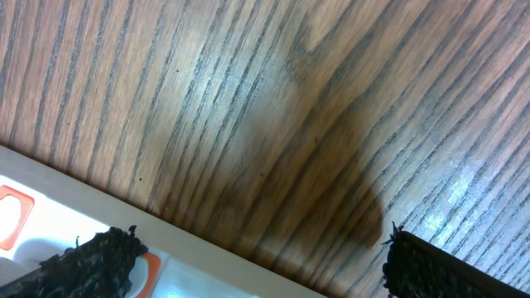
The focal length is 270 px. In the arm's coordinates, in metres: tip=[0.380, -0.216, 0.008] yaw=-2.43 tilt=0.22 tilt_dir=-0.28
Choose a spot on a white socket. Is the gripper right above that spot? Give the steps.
White socket: pixel (58, 216)
Spot straight below the gripper: (267, 221)
Error right in the image ≈ -0.079 m
Error up in the image ≈ 0.007 m
Image right, in the arm's axes = (cos(yaw), sin(yaw)) = (cos(-2.43), sin(-2.43)) = (-0.757, -0.653)
Image up, in the arm's axes = (-sin(yaw), cos(yaw)) = (0.653, -0.757)
Move = error right × image right + error up × image up = -0.079 × (-0.757, -0.653) + 0.007 × (0.653, -0.757) = (0.064, 0.046) m
New position = tip + move = (0.380, -0.216) + (0.064, 0.046) = (0.444, -0.170) m
Distance to move = √(0.064² + 0.046²) = 0.079 m
Lined up (within 0.02 m)? 0.079 ≥ 0.02, so no
